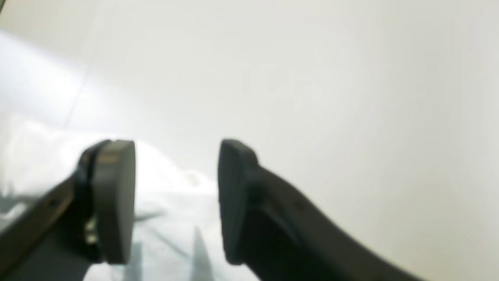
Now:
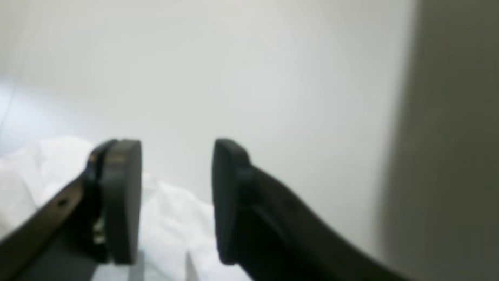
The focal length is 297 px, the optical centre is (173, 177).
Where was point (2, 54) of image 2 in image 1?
[75, 31]
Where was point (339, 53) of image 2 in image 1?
out of view
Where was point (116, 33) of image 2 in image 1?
[213, 13]
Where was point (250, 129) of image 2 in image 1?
[396, 143]
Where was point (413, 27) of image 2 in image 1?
out of view
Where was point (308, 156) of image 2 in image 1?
[488, 189]
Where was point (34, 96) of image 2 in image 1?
[109, 79]
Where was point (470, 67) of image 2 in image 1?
out of view
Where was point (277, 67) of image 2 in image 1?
[442, 67]
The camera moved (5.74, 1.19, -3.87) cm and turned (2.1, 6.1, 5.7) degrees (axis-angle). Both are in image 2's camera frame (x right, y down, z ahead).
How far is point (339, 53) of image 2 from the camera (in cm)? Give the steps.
In image 1: out of view, so can't triangulate
Depth ≈ 22.4 cm
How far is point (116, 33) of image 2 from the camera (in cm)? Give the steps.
In image 1: (213, 13)
Lens distortion: small
With the camera's turn undone = (213, 13) rotated by (-2.1, -6.1, -5.7) degrees = (165, 26)
Shift in x = 165 − 116 = 49 px
Pixels from centre = 165 − 173 = -8 px
Depth = (focal length × move right − pixels from centre × move ahead) ÷ shift = (297 × 5.74 − (-8) × (-3.87)) ÷ 49 = (1704.78 − 30.96) ÷ 49 = 1673.82 ÷ 49 = 34.2 cm
